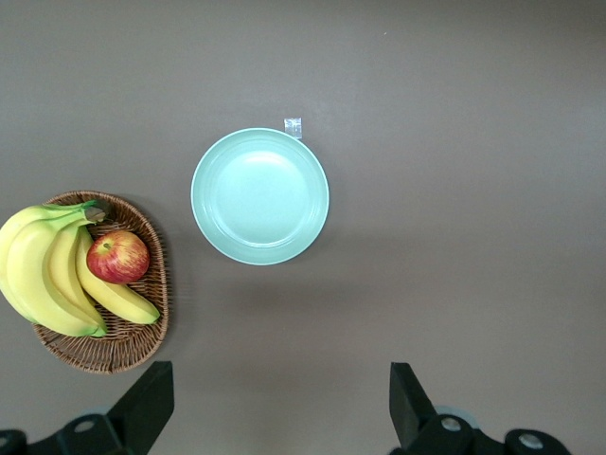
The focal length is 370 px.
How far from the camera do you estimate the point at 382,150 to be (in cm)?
54.9

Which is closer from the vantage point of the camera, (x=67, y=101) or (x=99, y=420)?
(x=99, y=420)

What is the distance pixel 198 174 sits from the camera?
0.523 m

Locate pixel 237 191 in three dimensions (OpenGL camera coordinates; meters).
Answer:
(-0.102, 0.059, -0.547)

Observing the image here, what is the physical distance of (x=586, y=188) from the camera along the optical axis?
1.857ft

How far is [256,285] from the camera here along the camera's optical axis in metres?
0.579

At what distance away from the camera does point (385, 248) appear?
1.883 ft

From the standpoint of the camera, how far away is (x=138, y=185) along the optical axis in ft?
1.801

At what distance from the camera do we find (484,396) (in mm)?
622

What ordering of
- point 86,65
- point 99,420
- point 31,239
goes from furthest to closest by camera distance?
point 86,65 → point 31,239 → point 99,420

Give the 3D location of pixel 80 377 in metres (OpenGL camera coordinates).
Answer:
(-0.371, -0.241, -0.599)

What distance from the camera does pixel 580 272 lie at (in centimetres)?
58.9

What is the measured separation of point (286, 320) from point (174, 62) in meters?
0.422

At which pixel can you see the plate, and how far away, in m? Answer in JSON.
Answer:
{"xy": [260, 196], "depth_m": 0.549}

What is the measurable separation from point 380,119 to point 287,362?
0.410m

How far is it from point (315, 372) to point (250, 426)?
149 mm

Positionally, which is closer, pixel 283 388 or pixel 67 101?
pixel 67 101

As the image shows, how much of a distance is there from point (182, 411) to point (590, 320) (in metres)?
0.698
